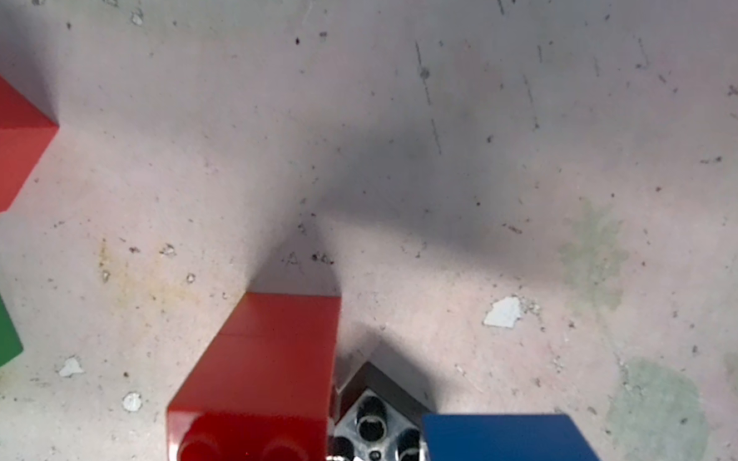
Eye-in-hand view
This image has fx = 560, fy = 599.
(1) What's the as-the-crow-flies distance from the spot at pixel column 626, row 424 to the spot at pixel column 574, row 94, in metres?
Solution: About 0.104 m
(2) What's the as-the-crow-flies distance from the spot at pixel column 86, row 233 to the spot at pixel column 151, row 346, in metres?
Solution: About 0.041 m
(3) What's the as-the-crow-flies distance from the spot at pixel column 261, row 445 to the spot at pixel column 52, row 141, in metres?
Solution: About 0.125 m
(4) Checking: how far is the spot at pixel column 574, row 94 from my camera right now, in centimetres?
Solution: About 17.7 cm
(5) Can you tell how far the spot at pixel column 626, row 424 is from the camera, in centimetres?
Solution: About 19.3 cm
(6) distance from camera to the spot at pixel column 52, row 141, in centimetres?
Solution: About 17.6 cm
